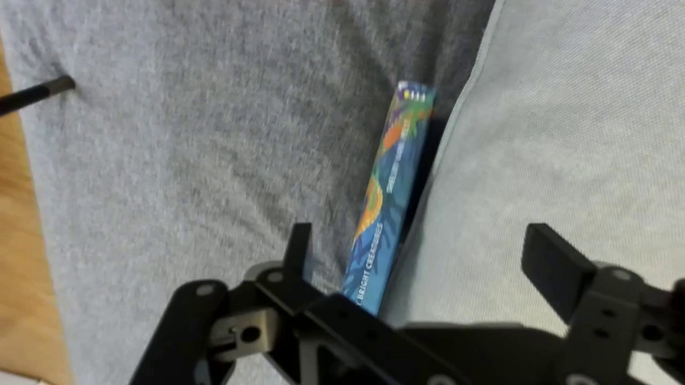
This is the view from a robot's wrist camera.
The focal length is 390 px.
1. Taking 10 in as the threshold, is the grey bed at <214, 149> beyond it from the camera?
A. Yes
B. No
A
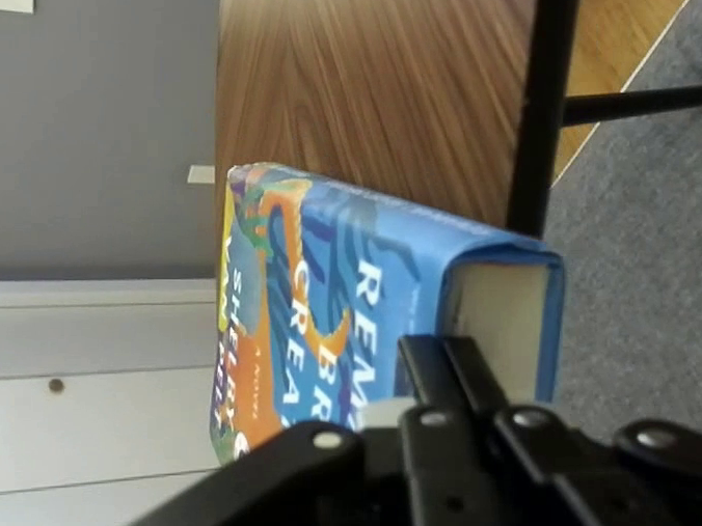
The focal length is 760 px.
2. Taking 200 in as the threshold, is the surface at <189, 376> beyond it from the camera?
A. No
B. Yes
A
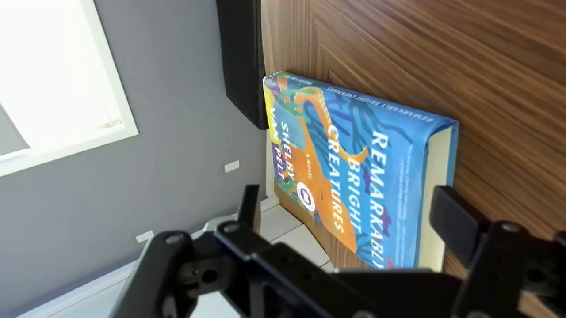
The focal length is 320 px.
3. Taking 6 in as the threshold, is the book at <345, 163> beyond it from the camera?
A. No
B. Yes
B
